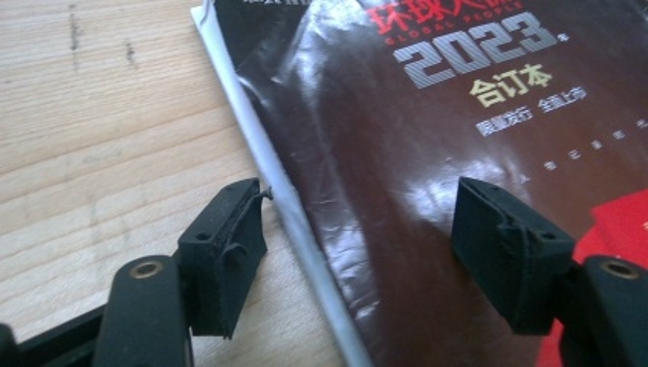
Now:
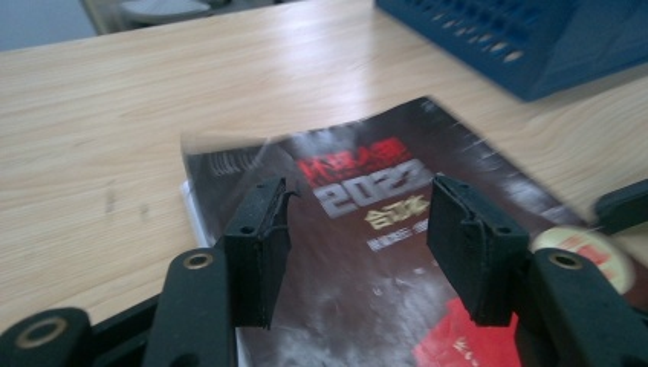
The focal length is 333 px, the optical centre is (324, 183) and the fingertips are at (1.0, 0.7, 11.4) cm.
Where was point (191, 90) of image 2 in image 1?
out of view
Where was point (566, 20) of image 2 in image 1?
out of view
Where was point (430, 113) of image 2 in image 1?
out of view
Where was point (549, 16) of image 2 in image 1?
out of view
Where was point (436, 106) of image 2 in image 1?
out of view
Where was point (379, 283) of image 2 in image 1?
[494, 179]
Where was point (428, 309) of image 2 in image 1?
[566, 215]
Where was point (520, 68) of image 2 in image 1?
out of view
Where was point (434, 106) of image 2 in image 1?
out of view
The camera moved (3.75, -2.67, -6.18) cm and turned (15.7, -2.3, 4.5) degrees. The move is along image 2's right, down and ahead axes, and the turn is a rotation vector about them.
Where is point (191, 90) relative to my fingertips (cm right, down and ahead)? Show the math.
Match in image 1: out of view, so can't triangulate
Depth by eye: about 30.7 cm
Right of the camera = (x - centre x) * depth / focal length = (191 - 324) * 30.7 / 333 = -12.3 cm
Down from the camera = (y - centre y) * depth / focal length = (90 - 183) * 30.7 / 333 = -8.6 cm
From the fingertips = (right, down, depth) - fingertips = (-12.3, -8.6, 30.7) - (1.0, 0.7, 11.4) = (-13.3, -9.3, 19.3) cm
Between the fingers? no
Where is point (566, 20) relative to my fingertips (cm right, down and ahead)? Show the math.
Match in image 1: out of view, so can't triangulate
Depth by eye: about 24.9 cm
Right of the camera: about 18.3 cm
Down from the camera: about -12.3 cm
From the fingertips = (right, down, depth) - fingertips = (18.3, -12.3, 24.9) - (1.0, 0.7, 11.4) = (17.3, -13.0, 13.5) cm
Between the fingers? no
